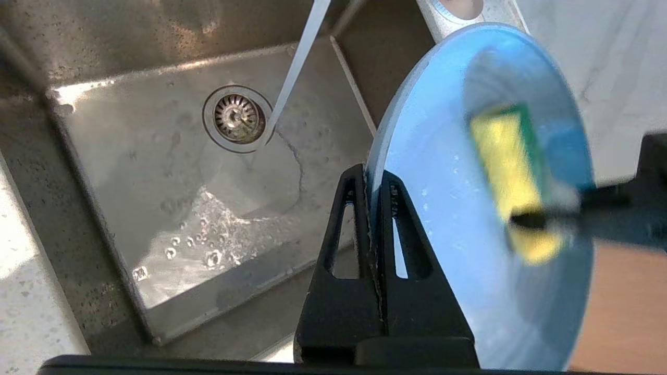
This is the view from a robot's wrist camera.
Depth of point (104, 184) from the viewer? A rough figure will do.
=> Around 0.44 meters.
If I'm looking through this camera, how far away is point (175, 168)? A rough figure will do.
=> Maybe 0.48 meters.
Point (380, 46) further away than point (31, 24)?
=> yes
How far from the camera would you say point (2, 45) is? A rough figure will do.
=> 0.33 meters, roughly.
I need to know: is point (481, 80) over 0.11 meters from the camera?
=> yes
